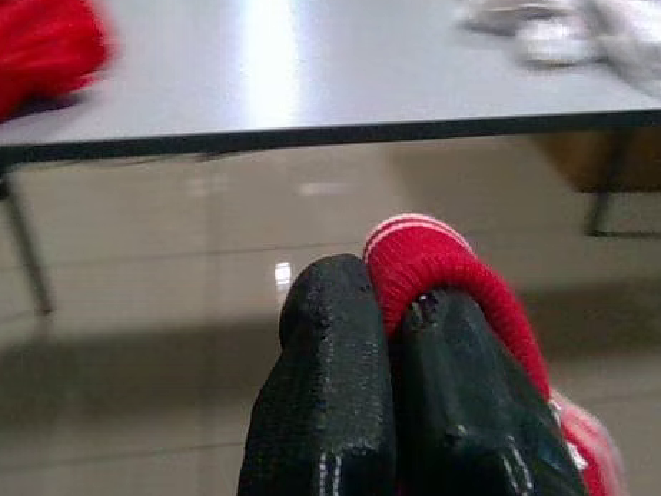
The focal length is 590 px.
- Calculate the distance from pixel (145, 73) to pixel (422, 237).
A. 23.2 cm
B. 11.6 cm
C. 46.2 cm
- C. 46.2 cm
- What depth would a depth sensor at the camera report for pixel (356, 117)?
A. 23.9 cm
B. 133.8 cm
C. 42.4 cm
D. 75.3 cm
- C. 42.4 cm
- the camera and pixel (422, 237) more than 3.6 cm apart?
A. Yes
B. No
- A. Yes
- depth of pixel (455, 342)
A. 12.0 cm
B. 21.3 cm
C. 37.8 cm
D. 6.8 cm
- D. 6.8 cm
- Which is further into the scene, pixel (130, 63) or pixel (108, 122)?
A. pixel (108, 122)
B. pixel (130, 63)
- B. pixel (130, 63)
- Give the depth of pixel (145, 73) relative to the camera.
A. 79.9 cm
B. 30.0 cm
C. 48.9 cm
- C. 48.9 cm
